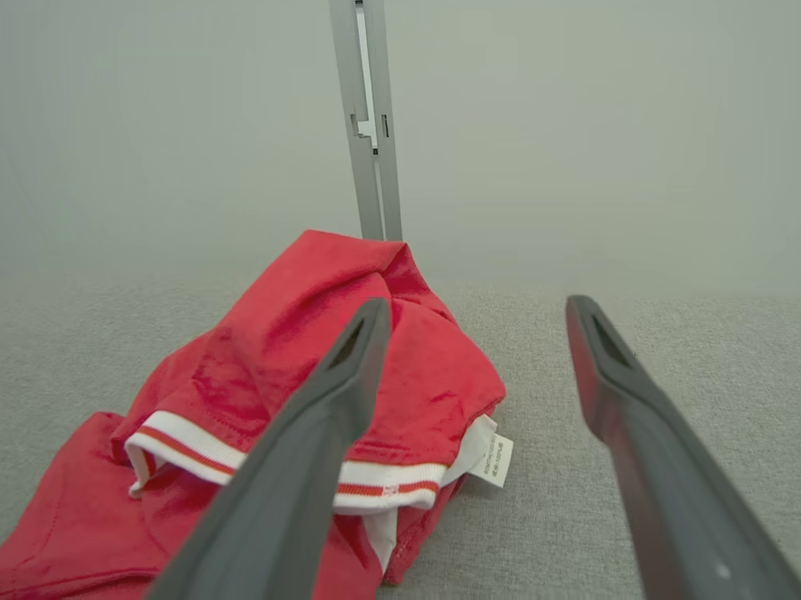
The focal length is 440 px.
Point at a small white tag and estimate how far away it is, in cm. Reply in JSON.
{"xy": [491, 466], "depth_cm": 24.2}
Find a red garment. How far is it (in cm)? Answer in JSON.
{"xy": [92, 543], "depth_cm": 17.2}
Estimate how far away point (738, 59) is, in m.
0.637
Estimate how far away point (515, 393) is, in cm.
30.3
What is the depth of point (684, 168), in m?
0.713
